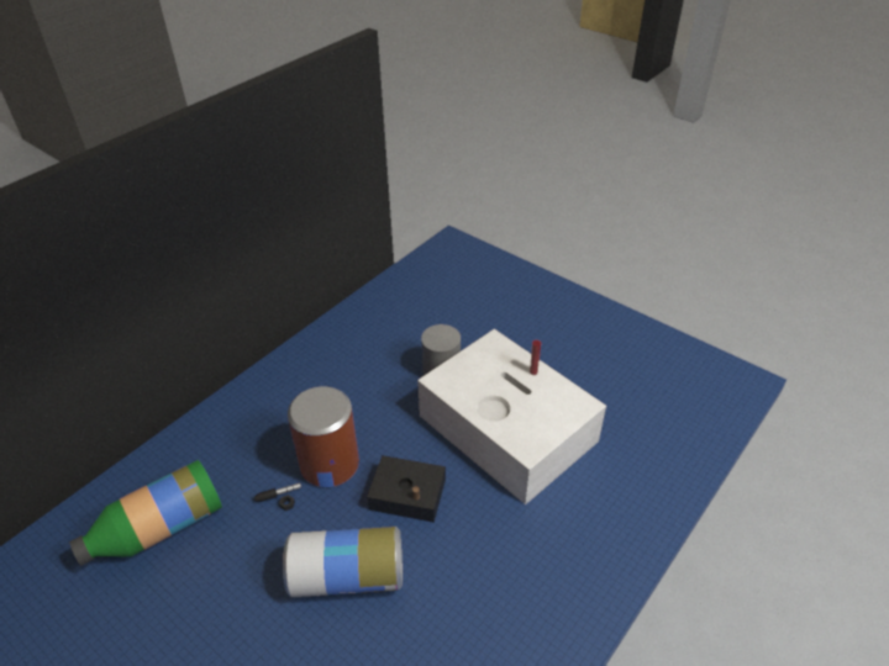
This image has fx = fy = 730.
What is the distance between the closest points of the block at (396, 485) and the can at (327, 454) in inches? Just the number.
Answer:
1.2
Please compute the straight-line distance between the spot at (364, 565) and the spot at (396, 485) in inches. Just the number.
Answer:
5.0
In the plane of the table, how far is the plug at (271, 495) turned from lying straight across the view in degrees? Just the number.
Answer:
20
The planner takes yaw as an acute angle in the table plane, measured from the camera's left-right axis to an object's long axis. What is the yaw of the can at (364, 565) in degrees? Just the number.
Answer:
4
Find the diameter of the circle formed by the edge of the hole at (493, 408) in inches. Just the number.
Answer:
1.7
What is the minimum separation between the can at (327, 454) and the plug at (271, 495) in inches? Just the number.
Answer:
0.4
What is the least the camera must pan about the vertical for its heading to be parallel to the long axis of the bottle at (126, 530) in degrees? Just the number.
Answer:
55
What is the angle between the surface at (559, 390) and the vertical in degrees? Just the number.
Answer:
90
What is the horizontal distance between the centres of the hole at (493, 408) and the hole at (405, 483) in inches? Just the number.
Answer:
5.3
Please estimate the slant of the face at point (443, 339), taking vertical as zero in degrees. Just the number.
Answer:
90
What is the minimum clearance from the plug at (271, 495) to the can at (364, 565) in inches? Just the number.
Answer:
3.3
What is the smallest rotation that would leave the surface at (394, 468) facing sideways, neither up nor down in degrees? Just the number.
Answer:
90
